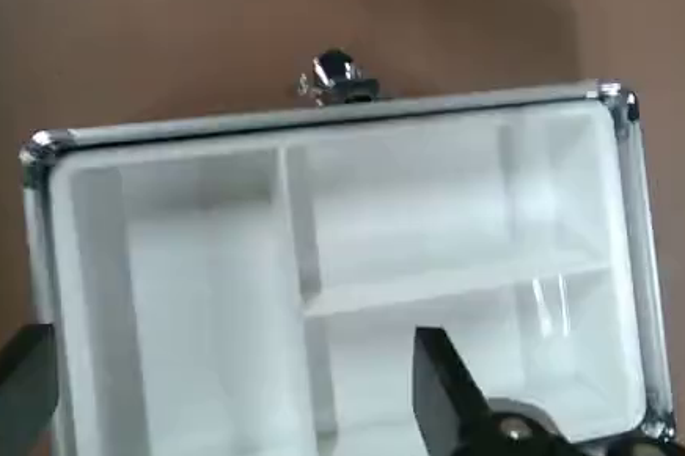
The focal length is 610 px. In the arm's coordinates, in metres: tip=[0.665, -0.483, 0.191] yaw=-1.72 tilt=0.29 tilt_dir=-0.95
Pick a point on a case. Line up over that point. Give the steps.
Case: at (239, 271)
Where the gripper would land: (204, 273)
Error right in the image ~ 0.015 m
Error up in the image ~ 0.000 m
Image right, in the arm's axes = (cos(yaw), sin(yaw)) = (cos(-1.72), sin(-1.72)) = (-0.149, -0.989)
Image up, in the arm's axes = (-sin(yaw), cos(yaw)) = (0.989, -0.149)
Move = error right * image right + error up * image up = 0.015 * (-0.149, -0.989) + 0.000 * (0.989, -0.149) = (-0.002, -0.015) m
Goal = tip + move = (0.665, -0.483) + (-0.002, -0.015) = (0.663, -0.498) m
Length of the move = sqrt((-0.002)**2 + (-0.015)**2) = 0.015 m
Lined up before moving (within 0.02 m)? 0.015 < 0.02, so yes
